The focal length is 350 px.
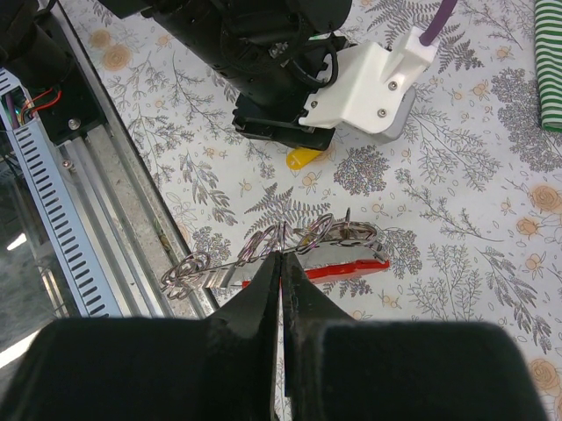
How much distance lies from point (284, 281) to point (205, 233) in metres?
0.28

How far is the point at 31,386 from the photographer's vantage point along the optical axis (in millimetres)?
30

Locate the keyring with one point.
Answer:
(344, 266)

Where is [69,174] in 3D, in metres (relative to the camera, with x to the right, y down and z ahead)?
(-0.258, -0.049, 0.410)

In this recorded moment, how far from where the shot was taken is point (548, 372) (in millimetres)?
323

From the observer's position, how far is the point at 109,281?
37.5cm

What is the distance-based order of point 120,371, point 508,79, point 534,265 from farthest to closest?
point 508,79, point 534,265, point 120,371

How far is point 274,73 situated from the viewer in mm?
247

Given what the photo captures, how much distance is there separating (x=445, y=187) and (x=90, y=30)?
1.637 ft

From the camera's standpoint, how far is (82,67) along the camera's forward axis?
44.4cm

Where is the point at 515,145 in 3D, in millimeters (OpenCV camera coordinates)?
(257, -77, 378)

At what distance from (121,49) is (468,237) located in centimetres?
48.3

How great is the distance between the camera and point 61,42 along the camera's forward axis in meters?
0.45

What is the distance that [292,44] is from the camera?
0.19m

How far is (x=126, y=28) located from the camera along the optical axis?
457 mm

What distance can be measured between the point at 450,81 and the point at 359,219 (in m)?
0.20

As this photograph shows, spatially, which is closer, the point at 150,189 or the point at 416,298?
the point at 416,298

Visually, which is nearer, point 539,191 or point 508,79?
point 539,191
